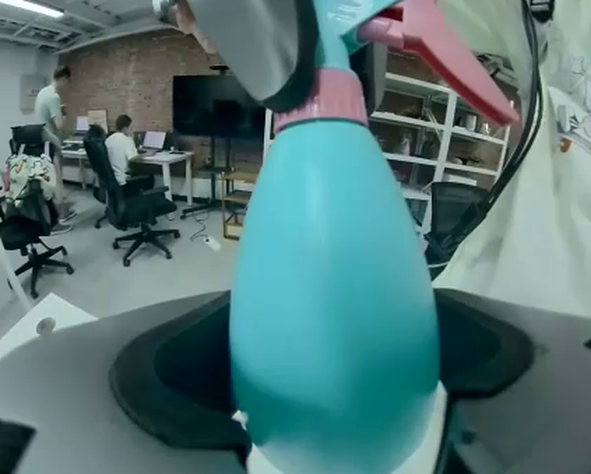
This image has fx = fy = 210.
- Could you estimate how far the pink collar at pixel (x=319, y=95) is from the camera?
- 0.049 metres
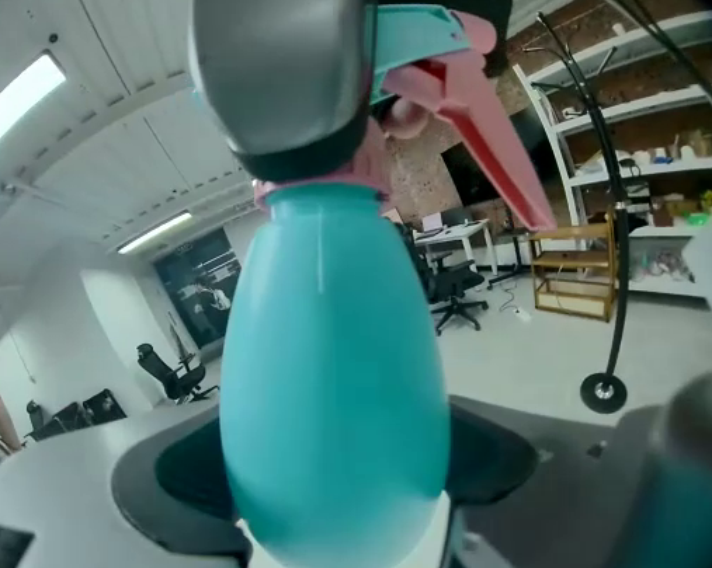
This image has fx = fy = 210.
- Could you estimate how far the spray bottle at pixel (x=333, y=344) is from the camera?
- 0.056 metres
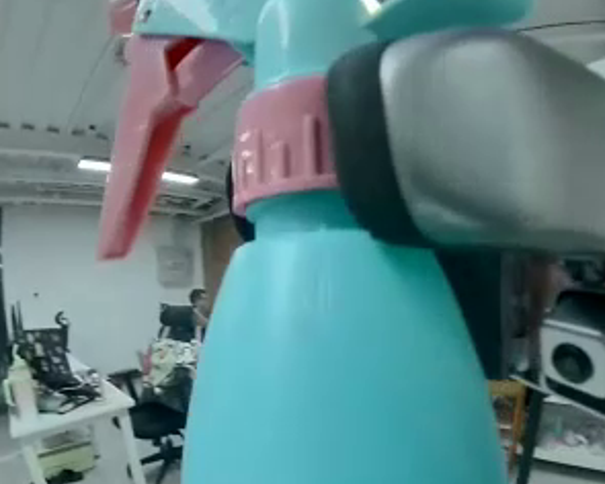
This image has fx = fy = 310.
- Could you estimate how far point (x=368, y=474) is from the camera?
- 0.042 metres
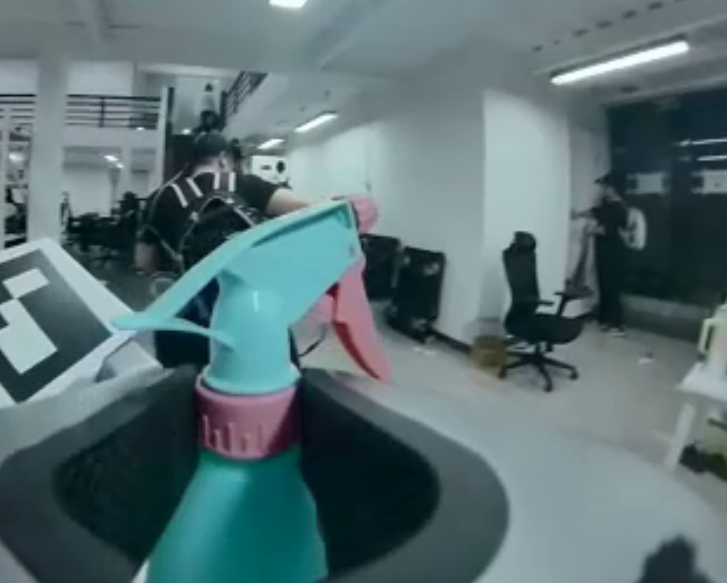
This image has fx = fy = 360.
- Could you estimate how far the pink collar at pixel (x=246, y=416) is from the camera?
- 0.099 metres
